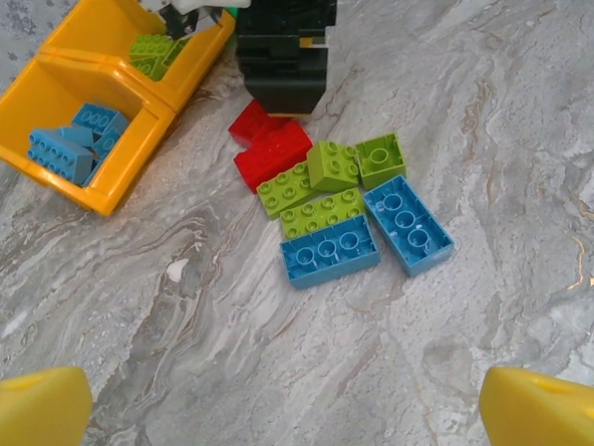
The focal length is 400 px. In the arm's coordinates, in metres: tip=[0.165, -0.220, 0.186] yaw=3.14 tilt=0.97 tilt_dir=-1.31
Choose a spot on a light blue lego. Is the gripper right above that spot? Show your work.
Light blue lego: pixel (414, 233)
Spot straight below the gripper: (384, 424)
Gap right in the image ~ 0.035 m
Gap up in the image ~ 0.112 m
Image right, in the arm's axes = (cos(yaw), sin(yaw)) = (cos(3.14), sin(3.14)) = (-1.000, 0.002)
Image up, in the arm's axes = (-sin(yaw), cos(yaw)) = (-0.002, -1.000)
Move = gap right * image right + gap up * image up = 0.035 * (-1.000, 0.002) + 0.112 * (-0.002, -1.000) = (-0.035, -0.112) m
Target = tip + move = (0.165, -0.220) + (-0.035, -0.112) = (0.130, -0.332) m
Length of the move = sqrt((-0.035)**2 + (-0.112)**2) = 0.117 m
Lined up (within 0.02 m)? 0.117 >= 0.02, so no
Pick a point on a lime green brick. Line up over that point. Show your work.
Lime green brick: pixel (380, 161)
Spot straight below the gripper: (384, 424)
Gap right in the image ~ 0.021 m
Gap up in the image ~ 0.180 m
Image right, in the arm's axes = (cos(yaw), sin(yaw)) = (cos(3.14), sin(3.14)) = (-1.000, 0.002)
Image up, in the arm's axes = (-sin(yaw), cos(yaw)) = (-0.002, -1.000)
Move = gap right * image right + gap up * image up = 0.021 * (-1.000, 0.002) + 0.180 * (-0.002, -1.000) = (-0.021, -0.180) m
Target = tip + move = (0.165, -0.220) + (-0.021, -0.180) = (0.144, -0.400) m
Length of the move = sqrt((-0.021)**2 + (-0.180)**2) = 0.181 m
Lined up already (within 0.02 m)? 0.181 >= 0.02, so no
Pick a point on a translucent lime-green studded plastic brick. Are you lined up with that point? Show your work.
Translucent lime-green studded plastic brick: pixel (320, 213)
Spot straight below the gripper: (384, 424)
Gap right in the image ~ -0.029 m
Gap up in the image ~ 0.145 m
Image right, in the arm's axes = (cos(yaw), sin(yaw)) = (cos(3.14), sin(3.14)) = (-1.000, 0.002)
Image up, in the arm's axes = (-sin(yaw), cos(yaw)) = (-0.002, -1.000)
Move = gap right * image right + gap up * image up = -0.029 * (-1.000, 0.002) + 0.145 * (-0.002, -1.000) = (0.029, -0.145) m
Target = tip + move = (0.165, -0.220) + (0.029, -0.145) = (0.194, -0.365) m
Length of the move = sqrt(0.029**2 + (-0.145)**2) = 0.148 m
Lined up (within 0.02 m)? 0.148 >= 0.02, so no
